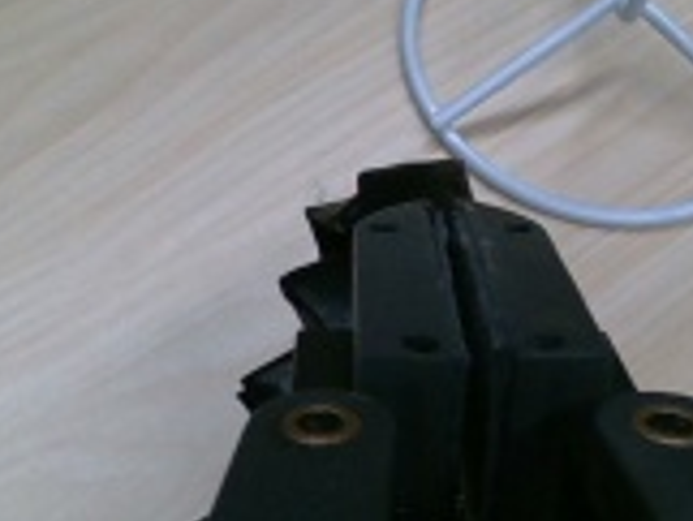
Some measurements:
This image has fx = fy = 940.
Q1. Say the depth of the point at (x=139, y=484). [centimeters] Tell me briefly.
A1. The point at (x=139, y=484) sits 25.1 cm from the camera.

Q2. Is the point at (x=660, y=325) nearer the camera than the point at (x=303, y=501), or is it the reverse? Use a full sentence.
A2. Comparing how far the point at (x=660, y=325) and the point at (x=303, y=501) are from the camera, the nearer is the point at (x=303, y=501).

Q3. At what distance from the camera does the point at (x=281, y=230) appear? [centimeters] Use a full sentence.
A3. From the viewpoint of this photo, the point at (x=281, y=230) is 28.7 cm away.

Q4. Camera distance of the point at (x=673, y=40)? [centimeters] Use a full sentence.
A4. Along the camera's viewing axis, the point at (x=673, y=40) is 29.5 cm out.

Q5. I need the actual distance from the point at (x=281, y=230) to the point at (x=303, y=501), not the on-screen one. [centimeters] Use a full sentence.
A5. The real-world distance between the point at (x=281, y=230) and the point at (x=303, y=501) is approximately 22.2 cm.

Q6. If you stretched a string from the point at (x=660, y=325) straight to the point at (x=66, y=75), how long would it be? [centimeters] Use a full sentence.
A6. The point at (x=66, y=75) lies at a distance from the point at (x=660, y=325) of about 20.5 cm.

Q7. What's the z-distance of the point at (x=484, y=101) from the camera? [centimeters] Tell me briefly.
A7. The depth at the point at (x=484, y=101) is 29.7 cm.

